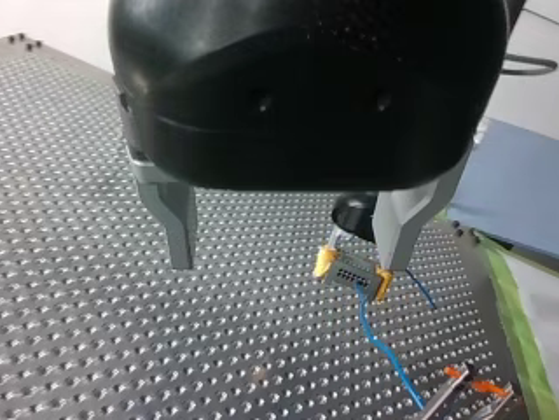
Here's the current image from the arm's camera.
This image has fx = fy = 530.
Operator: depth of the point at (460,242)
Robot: 84.5 centimetres
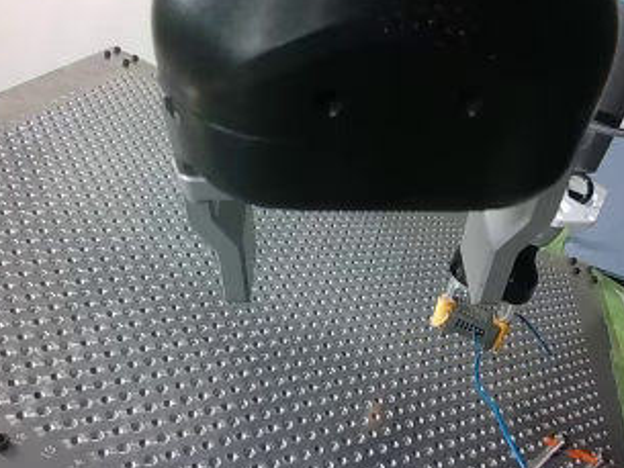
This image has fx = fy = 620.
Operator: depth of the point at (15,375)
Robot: 43.8 centimetres
